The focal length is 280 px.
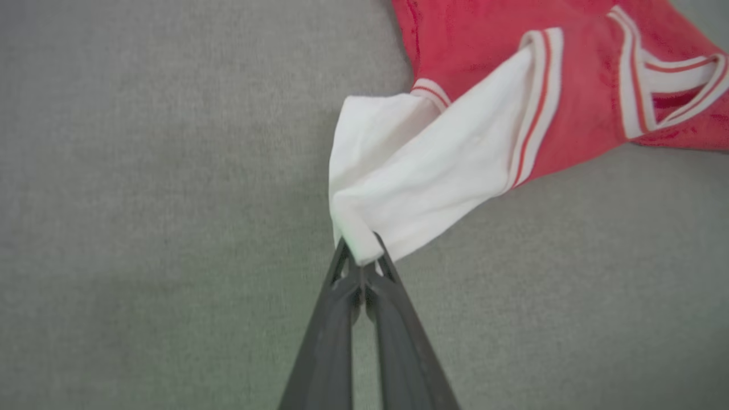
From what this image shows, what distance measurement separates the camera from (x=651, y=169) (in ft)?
0.673

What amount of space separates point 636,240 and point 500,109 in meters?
0.144

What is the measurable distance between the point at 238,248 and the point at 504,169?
15.7 centimetres

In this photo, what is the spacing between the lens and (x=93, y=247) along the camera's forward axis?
0.467ft

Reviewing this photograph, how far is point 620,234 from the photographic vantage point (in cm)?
18.7

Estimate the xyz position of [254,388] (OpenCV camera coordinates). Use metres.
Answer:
(-0.054, 0.095, 0.138)

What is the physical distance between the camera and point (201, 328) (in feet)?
0.457

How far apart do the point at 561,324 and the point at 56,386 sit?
27.7cm

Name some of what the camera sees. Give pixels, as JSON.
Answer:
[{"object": "white sleeve", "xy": [398, 188]}]

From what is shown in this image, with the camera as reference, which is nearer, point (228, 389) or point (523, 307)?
point (228, 389)

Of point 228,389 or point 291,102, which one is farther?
point 291,102

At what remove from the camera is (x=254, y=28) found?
0.194m

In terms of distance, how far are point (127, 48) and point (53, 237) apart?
0.128 metres

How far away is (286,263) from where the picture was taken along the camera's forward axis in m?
0.150

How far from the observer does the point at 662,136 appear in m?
0.205

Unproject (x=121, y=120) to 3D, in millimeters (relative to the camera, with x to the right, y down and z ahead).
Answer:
(-145, -47, 163)

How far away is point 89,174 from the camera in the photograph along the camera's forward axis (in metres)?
0.152
